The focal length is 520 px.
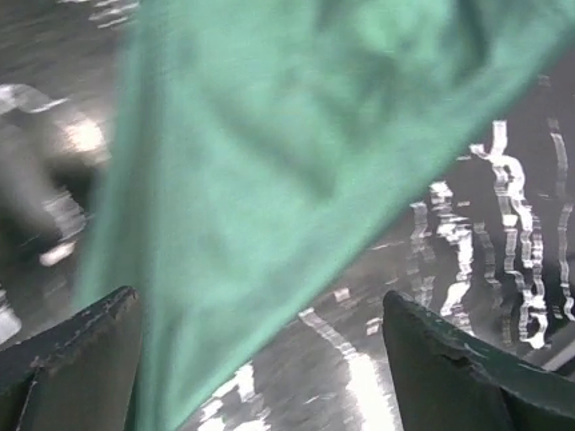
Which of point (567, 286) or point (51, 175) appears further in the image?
point (567, 286)

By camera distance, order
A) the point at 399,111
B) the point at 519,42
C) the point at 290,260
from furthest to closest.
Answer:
the point at 519,42
the point at 399,111
the point at 290,260

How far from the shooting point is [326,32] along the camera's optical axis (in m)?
0.236

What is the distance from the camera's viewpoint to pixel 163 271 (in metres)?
0.214

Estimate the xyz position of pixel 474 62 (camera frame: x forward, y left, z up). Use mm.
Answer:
(285, -100, 82)

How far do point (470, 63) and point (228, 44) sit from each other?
14.1 centimetres

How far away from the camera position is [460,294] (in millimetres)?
309

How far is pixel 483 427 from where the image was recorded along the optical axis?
8.4cm

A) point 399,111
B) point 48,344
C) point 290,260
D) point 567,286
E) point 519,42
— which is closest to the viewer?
point 48,344

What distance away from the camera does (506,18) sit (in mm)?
293

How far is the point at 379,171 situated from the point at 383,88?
0.040 metres

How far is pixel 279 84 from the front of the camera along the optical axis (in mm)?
229

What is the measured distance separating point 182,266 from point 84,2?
0.350 feet

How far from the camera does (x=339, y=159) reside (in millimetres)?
251

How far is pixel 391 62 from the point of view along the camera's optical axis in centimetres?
25.8

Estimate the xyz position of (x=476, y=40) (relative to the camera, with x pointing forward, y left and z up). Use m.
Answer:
(0.284, -0.101, 0.093)

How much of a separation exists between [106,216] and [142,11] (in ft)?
0.259

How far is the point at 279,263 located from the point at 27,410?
17.0 centimetres

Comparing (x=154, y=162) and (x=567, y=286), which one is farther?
(x=567, y=286)

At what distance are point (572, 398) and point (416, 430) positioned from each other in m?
0.050

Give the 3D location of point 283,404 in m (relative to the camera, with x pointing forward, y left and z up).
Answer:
(0.257, 0.002, -0.095)

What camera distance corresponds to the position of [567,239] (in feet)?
1.163

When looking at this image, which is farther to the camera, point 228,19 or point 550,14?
point 550,14
